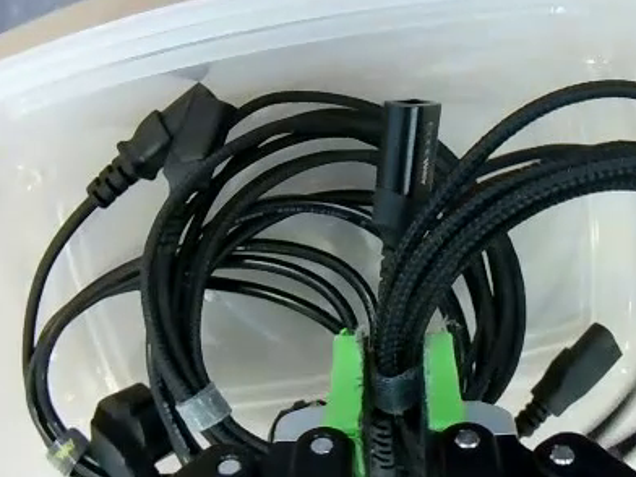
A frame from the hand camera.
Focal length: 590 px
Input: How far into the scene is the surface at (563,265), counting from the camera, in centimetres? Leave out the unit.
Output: 25.8
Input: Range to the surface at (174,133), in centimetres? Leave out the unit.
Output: 20.6
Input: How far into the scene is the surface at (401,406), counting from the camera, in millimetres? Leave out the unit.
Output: 146
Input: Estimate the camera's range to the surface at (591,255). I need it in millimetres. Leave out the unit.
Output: 256
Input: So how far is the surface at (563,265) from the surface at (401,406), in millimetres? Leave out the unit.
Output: 149
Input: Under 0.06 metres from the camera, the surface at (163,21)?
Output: No.
